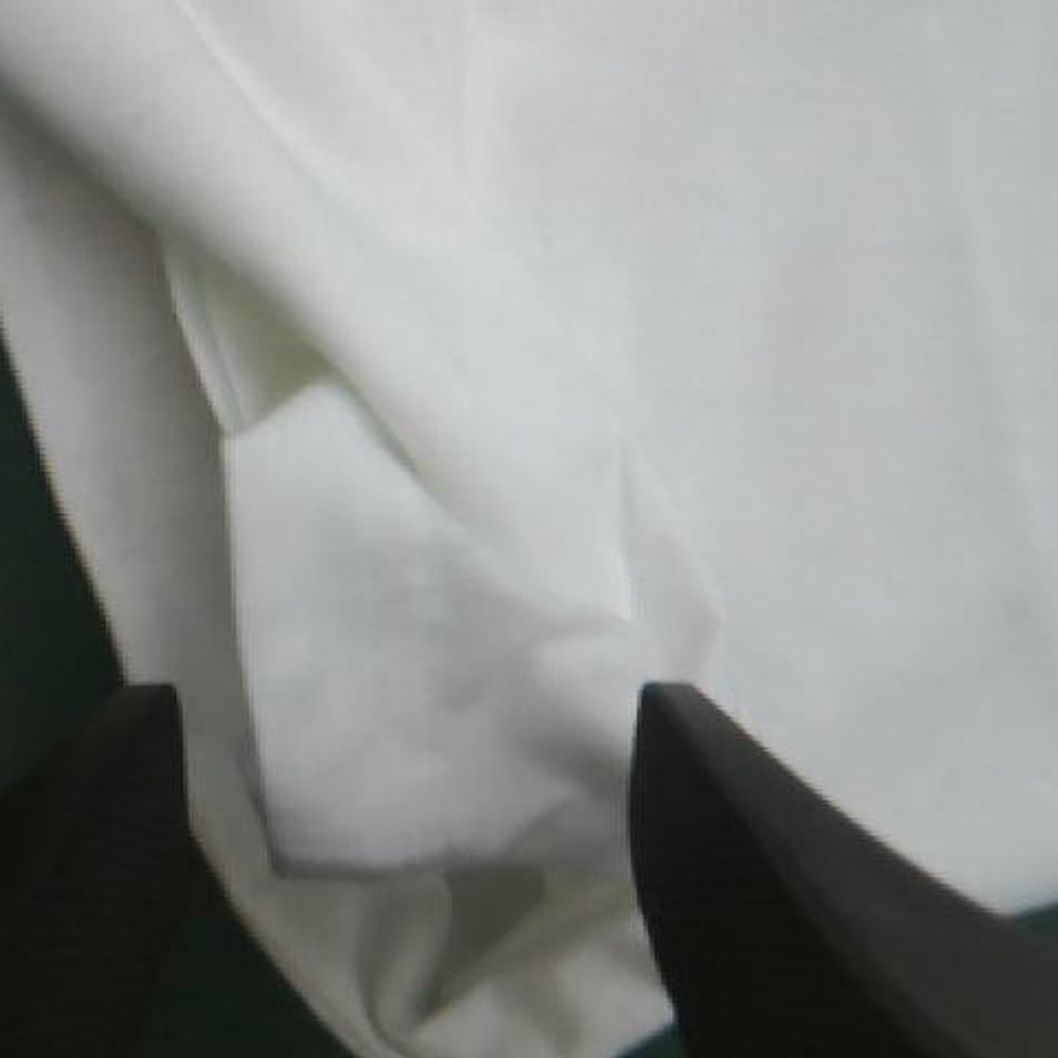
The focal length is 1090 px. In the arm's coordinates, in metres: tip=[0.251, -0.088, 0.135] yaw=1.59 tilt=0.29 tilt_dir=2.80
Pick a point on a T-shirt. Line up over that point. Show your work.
T-shirt: at (704, 331)
Spot straight below the gripper: (381, 642)
Offset right in the picture: about 0.052 m
Offset up in the picture: about 0.048 m
Picture right, in the arm's axes = (cos(yaw), sin(yaw)) = (cos(1.59), sin(1.59)) = (-0.019, 1.000)
Picture up, in the arm's axes = (-sin(yaw), cos(yaw)) = (-1.000, -0.019)
Move = offset right * picture right + offset up * picture up = 0.052 * (-0.019, 1.000) + 0.048 * (-1.000, -0.019) = (-0.049, 0.051) m
New position = tip + move = (0.251, -0.088) + (-0.049, 0.051) = (0.202, -0.037) m
Distance to move = sqrt((-0.049)^2 + 0.051^2) = 0.071 m
Lined up already (within 0.02 m)? 0.071 >= 0.02, so no
